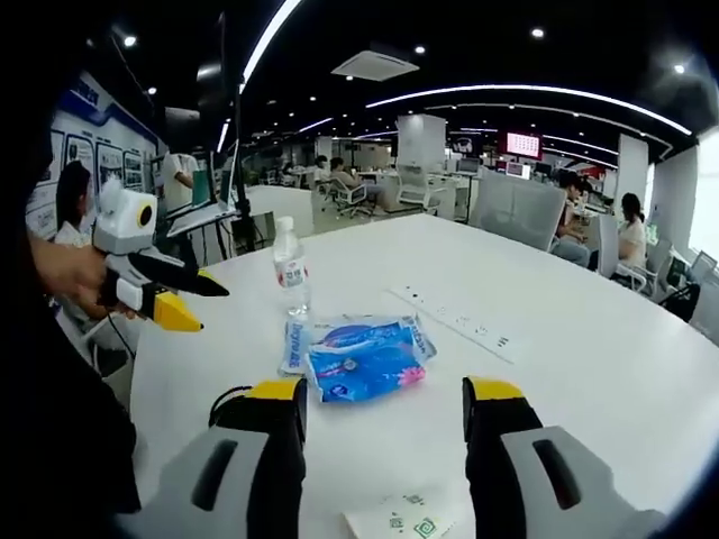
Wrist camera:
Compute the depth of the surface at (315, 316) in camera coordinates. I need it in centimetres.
43.2 centimetres

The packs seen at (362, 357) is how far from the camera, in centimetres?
28.4 centimetres

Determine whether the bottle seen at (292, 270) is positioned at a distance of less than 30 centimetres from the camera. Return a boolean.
false

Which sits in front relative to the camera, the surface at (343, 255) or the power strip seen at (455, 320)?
the power strip seen at (455, 320)

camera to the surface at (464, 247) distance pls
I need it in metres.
0.765 metres

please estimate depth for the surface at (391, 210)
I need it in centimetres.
398.1 centimetres

